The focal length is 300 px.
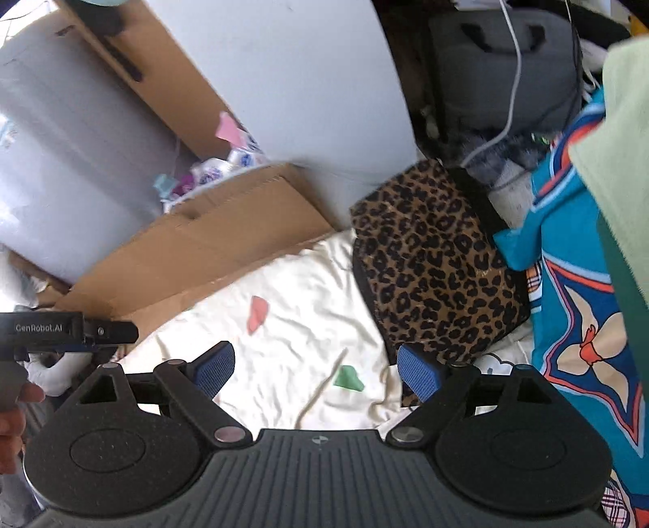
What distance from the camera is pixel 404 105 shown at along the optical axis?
0.418 metres

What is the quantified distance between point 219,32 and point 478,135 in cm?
59.5

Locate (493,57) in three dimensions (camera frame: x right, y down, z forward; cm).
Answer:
(36.1, -45.2, 42.2)

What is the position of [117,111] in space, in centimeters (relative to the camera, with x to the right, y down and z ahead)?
(-53.1, -41.9, 55.3)

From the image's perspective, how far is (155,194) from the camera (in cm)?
64.0

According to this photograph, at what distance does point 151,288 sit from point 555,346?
31.28 inches

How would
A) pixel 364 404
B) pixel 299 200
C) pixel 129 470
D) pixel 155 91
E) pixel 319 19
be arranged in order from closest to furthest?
pixel 129 470 < pixel 319 19 < pixel 364 404 < pixel 299 200 < pixel 155 91

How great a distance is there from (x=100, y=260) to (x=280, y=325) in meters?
0.490

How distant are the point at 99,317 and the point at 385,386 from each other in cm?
84.7

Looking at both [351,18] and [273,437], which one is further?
[351,18]

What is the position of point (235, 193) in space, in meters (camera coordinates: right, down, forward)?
(-0.144, -0.132, 0.474)

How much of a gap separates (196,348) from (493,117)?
88.0 centimetres

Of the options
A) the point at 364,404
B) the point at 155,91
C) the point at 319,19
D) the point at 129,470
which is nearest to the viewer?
the point at 129,470

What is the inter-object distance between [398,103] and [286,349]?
47.3 cm

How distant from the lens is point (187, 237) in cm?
52.3

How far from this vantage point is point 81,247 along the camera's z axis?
54.2cm

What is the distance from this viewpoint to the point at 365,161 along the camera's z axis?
493mm

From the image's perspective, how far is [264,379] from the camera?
52.7 cm

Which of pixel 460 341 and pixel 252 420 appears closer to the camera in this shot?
pixel 460 341

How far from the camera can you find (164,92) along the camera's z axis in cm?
56.5

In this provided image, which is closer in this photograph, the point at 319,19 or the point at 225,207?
the point at 319,19

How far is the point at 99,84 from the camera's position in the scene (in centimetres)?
48.7

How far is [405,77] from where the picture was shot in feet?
1.915
